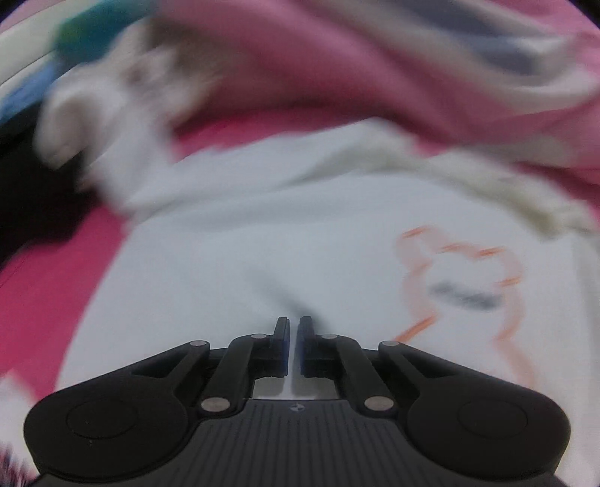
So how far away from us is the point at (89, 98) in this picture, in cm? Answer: Approx. 16.5 centimetres.
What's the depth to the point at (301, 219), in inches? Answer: Approx. 7.8 inches.
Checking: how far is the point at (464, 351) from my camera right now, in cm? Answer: Approx. 13.6 centimetres.
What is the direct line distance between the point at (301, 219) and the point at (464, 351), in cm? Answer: Approx. 13.8 centimetres.
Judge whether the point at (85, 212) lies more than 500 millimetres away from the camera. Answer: No.
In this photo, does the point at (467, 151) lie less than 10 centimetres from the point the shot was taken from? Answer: No.
